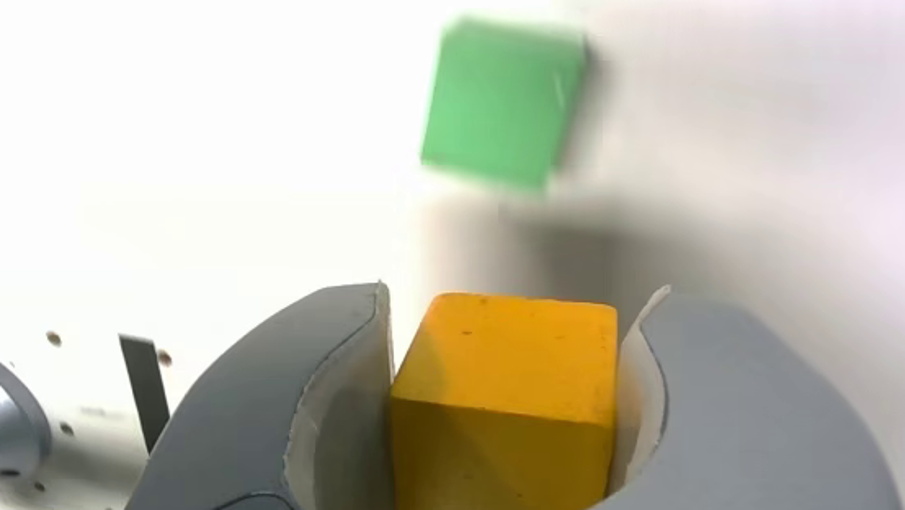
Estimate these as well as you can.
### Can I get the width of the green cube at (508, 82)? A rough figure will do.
4 centimeters.

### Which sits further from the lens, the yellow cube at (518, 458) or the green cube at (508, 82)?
The green cube.

